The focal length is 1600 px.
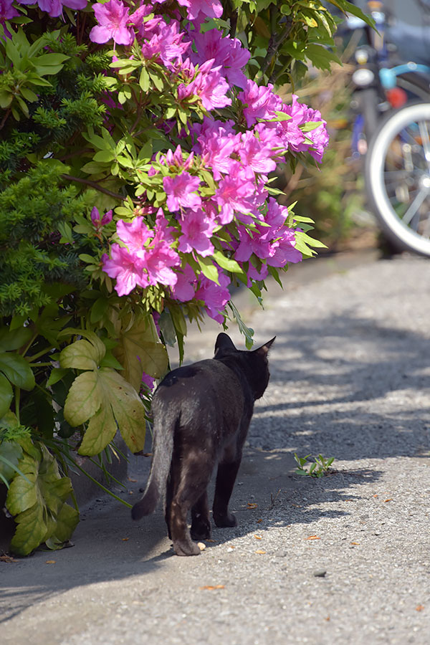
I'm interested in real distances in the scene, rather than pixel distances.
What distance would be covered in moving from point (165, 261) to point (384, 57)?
1193 centimetres

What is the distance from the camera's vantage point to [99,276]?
458cm

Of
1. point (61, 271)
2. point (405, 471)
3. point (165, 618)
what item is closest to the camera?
point (165, 618)

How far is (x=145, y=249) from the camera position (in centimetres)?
437

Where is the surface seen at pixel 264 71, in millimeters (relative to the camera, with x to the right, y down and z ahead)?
(170, -868, 5543)

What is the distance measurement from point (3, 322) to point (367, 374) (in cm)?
551

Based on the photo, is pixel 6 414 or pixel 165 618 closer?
pixel 165 618

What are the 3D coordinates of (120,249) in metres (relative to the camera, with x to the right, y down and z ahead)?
(-0.26, -0.20, 4.41)

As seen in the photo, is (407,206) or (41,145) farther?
(407,206)

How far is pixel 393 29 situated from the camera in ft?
63.4

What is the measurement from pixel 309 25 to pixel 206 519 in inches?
64.3

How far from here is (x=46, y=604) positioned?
159 inches

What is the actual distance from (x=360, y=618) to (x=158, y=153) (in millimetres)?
1425

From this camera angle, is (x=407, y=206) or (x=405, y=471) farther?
(x=407, y=206)

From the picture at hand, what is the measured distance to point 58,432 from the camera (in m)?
5.29

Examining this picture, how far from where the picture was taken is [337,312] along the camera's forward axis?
519 inches

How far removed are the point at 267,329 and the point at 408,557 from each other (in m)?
7.57

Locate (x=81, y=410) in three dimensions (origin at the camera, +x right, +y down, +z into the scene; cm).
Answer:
(-39, 25, 462)

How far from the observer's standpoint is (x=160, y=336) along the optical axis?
5820 mm

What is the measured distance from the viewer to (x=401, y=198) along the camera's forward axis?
49.2 ft

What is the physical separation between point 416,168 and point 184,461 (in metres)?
10.6

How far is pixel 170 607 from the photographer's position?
13.1ft

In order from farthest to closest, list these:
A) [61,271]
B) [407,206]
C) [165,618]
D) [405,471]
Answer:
[407,206] → [405,471] → [61,271] → [165,618]
